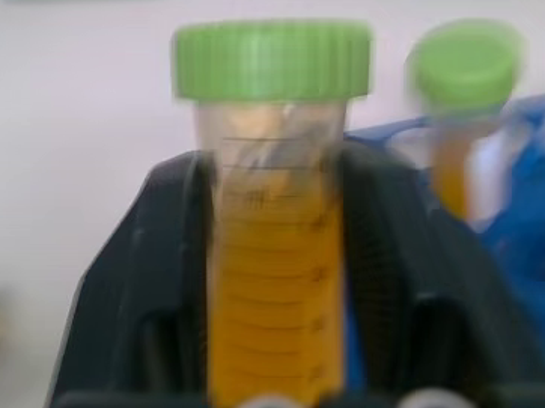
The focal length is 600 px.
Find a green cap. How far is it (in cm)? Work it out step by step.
Position in the image: (234, 59)
Opposite edges: (175, 60), (369, 60)
Size in pixels = 369 − 175 = 194 px
Actual size ≈ 3.2 cm
Distance from the camera = focal length × actual size / size in pixels = 600 × 3.2 / 194 = 9.9 cm
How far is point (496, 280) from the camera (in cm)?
7.0
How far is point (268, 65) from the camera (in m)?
0.091
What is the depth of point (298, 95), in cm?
9.3
